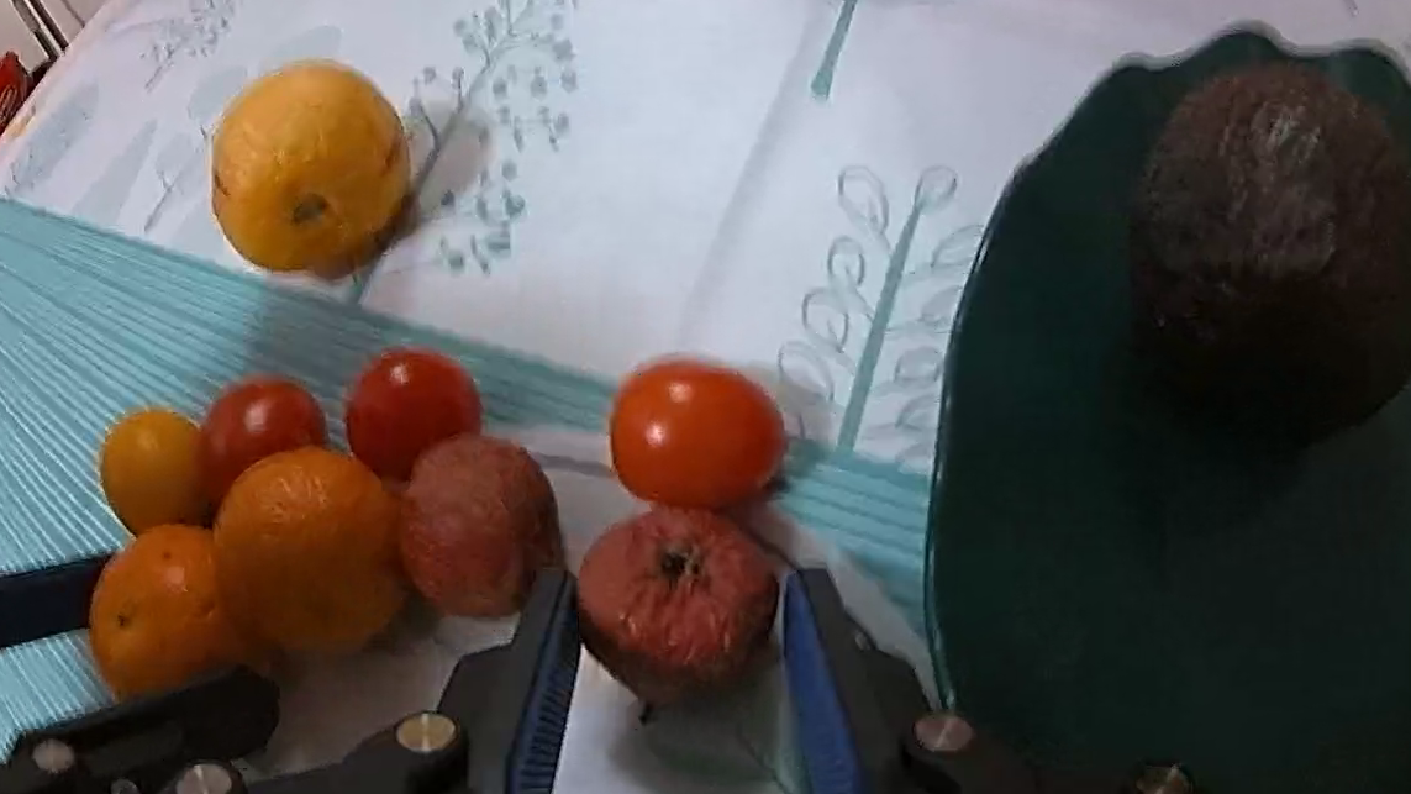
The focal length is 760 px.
For the small red fruit at pixel (680, 588), the width is 3.0 cm.
Straight-line distance, the small red fruit at pixel (680, 588) to the dark green scalloped plate at pixel (1120, 548): 7.0 cm.
From where the picture was taken, the small red fruit at pixel (680, 588) is about 10.7 cm away.
The dark green scalloped plate appears at a camera distance of 10.4 cm.
